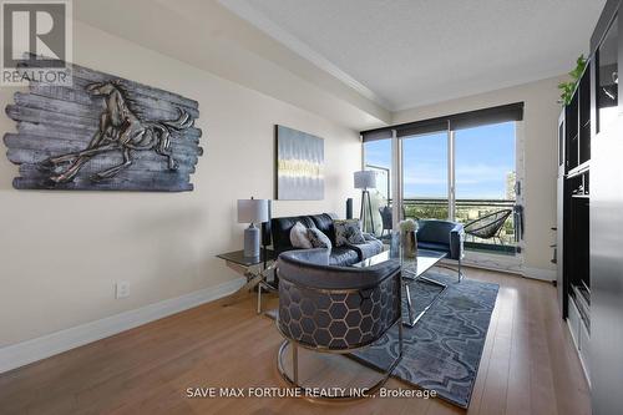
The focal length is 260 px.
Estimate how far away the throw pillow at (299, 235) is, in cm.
320.3
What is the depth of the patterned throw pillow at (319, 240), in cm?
320.1
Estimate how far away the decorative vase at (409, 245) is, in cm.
301.4
